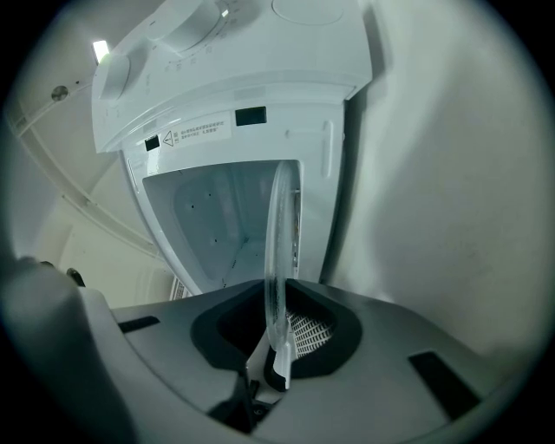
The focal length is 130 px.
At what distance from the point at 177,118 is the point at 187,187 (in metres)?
0.14

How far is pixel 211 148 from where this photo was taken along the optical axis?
3.44 inches

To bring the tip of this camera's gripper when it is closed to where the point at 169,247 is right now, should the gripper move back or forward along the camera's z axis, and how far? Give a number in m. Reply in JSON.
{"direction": "forward", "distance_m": 0.045}

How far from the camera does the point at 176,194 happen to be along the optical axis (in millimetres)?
161

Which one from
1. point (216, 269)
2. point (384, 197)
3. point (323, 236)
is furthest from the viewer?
point (216, 269)

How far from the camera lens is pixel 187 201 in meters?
0.20

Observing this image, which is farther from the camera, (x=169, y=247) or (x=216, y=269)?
(x=216, y=269)

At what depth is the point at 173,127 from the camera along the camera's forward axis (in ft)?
0.25

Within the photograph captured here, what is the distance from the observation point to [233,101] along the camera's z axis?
69 mm

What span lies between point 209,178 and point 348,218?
0.28m

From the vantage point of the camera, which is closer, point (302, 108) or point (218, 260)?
point (302, 108)

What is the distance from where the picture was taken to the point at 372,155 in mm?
76

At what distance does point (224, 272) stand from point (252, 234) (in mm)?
171

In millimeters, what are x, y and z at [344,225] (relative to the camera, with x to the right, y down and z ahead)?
(67, 6, 127)

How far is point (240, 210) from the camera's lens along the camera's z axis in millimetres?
402

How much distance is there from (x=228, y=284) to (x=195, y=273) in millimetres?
116

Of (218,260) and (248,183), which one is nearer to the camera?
(218,260)

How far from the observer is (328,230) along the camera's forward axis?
4.60 inches

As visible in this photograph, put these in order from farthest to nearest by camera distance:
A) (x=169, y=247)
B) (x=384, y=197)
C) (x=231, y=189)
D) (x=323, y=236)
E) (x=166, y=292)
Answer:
1. (x=166, y=292)
2. (x=231, y=189)
3. (x=169, y=247)
4. (x=323, y=236)
5. (x=384, y=197)

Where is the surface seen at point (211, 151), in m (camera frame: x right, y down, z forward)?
(-0.053, -0.053, 0.088)

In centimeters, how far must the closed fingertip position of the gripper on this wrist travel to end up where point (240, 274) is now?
25.9

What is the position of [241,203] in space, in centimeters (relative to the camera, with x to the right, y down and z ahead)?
(-11.8, -4.8, 39.2)

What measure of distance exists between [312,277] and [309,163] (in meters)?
0.13

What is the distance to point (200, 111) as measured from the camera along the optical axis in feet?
0.24

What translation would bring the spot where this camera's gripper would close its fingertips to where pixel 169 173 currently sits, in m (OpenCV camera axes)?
(-0.141, -0.113, 0.033)

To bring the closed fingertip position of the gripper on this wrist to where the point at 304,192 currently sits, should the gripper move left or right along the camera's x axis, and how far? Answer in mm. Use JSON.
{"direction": "right", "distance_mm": 27}

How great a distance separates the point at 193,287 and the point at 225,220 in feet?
0.64
